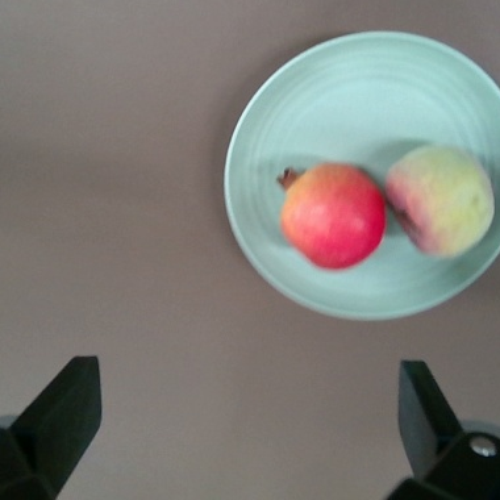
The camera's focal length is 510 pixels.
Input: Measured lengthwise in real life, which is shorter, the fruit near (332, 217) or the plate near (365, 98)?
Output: The fruit
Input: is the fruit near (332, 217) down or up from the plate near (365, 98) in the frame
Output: Down
